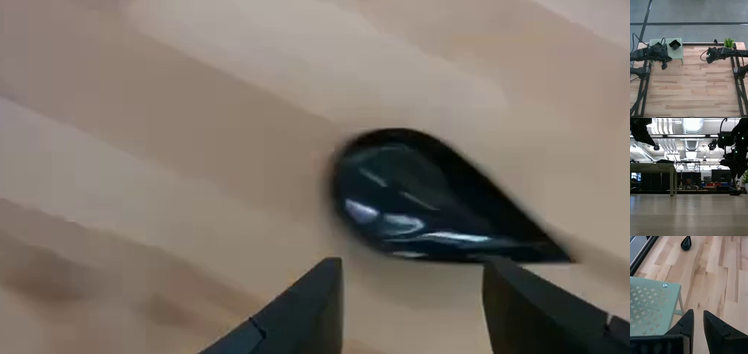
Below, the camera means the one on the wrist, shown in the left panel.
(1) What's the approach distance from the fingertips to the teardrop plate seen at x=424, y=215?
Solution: About 6.9 centimeters
